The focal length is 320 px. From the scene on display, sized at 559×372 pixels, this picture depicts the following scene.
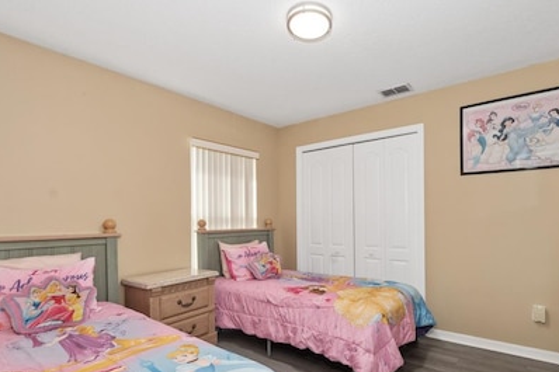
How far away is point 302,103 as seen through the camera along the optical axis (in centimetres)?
372

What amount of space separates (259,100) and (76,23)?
5.61ft

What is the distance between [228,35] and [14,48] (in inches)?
58.0

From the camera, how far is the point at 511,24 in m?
2.15

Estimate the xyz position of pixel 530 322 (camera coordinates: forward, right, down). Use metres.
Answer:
(2.44, 2.20, 1.19)

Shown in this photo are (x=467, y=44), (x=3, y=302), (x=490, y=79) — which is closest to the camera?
(x=3, y=302)

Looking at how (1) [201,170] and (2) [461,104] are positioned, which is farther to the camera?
(1) [201,170]

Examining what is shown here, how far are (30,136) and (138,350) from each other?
1.83 meters

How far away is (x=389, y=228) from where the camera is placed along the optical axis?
3420 millimetres

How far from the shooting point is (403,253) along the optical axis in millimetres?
3277

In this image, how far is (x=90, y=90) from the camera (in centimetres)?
285

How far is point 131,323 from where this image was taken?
1.94 metres

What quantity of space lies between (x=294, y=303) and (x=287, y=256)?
184cm

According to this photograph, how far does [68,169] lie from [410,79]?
9.92 feet

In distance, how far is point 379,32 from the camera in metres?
2.31

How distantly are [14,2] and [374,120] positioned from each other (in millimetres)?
3055

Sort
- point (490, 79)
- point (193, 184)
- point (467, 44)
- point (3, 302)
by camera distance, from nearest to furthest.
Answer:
1. point (3, 302)
2. point (467, 44)
3. point (490, 79)
4. point (193, 184)

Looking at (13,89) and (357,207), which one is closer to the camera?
(13,89)

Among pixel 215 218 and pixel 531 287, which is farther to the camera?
pixel 215 218

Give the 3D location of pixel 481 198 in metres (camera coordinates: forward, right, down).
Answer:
(2.83, 1.93, 0.13)

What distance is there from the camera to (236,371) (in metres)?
1.30

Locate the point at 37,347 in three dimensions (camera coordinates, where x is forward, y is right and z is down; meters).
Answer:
(1.64, -1.20, 0.82)

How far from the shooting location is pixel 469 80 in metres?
3.00
